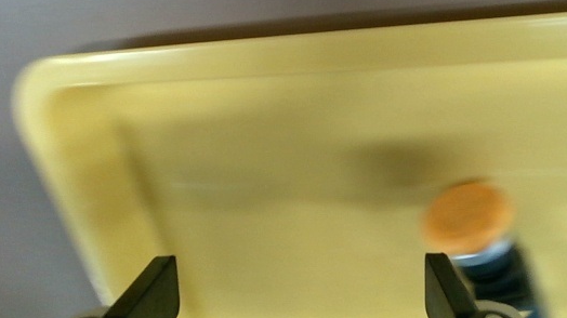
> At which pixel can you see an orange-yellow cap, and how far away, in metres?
(471, 216), 0.179 m
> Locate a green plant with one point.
This photo doesn't show any green plant.
